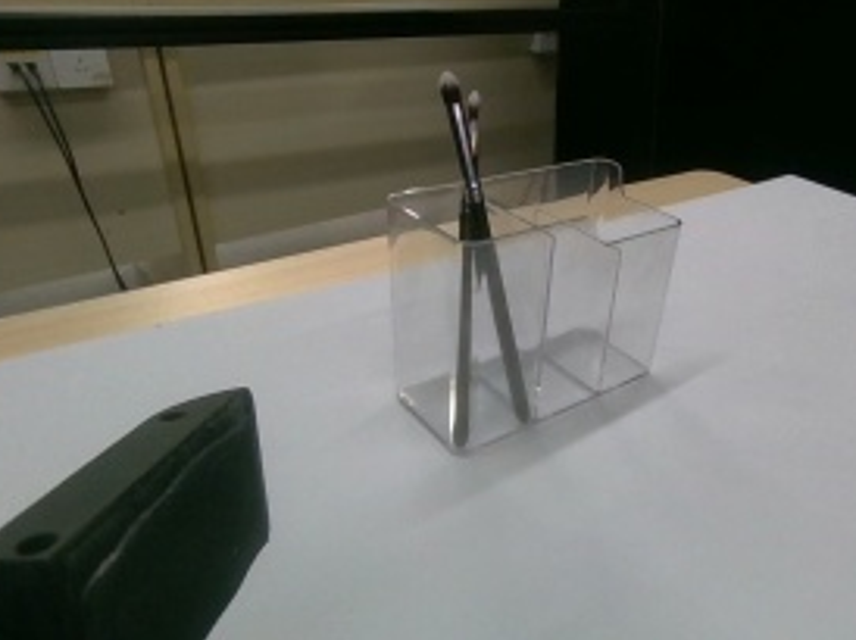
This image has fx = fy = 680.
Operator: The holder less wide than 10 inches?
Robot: yep
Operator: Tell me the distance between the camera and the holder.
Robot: 10.9 inches
